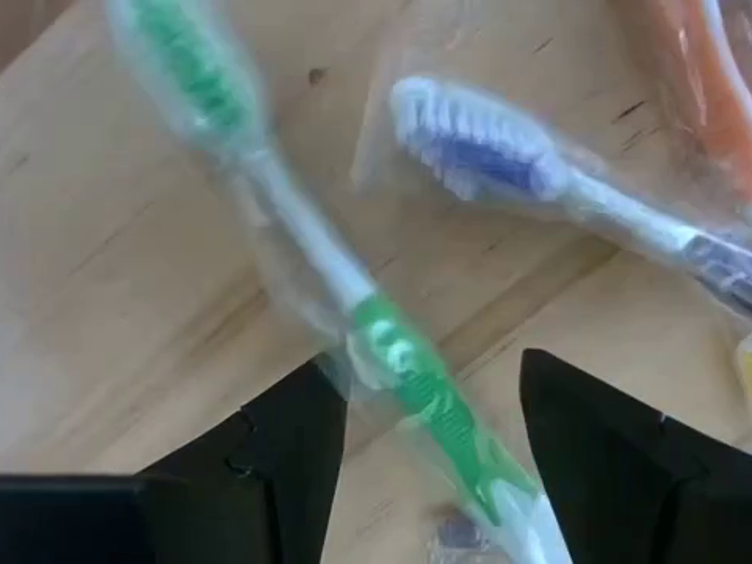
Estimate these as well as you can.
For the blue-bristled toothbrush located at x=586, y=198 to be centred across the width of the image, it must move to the left.
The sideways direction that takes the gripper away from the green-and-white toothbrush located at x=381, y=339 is right.
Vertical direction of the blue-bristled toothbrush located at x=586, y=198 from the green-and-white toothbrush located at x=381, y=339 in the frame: up
